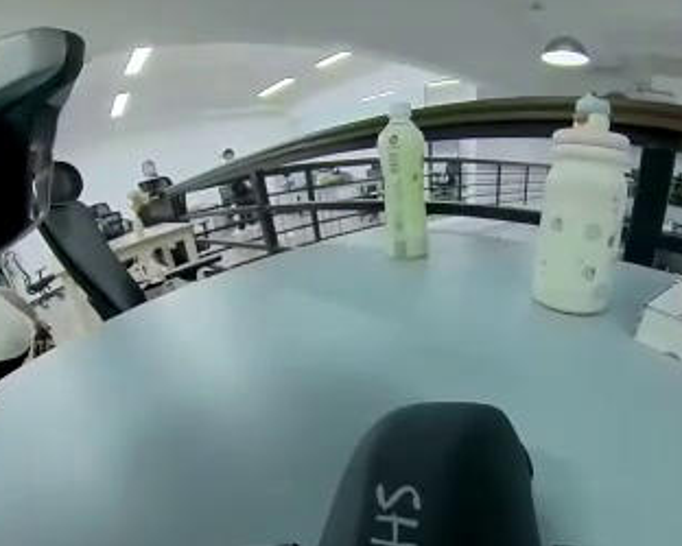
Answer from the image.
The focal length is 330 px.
Estimate how far from the lens the surface at 265,518 is.
5.2 inches.
Is distance camera to the surface at 560,450 smaller than 10 inches?
Yes.
Tell me the distance between the surface at 431,280 and the surface at 604,529.
13.4 inches.
Find the distance between the surface at 289,464 and the camera.
6.5 inches.
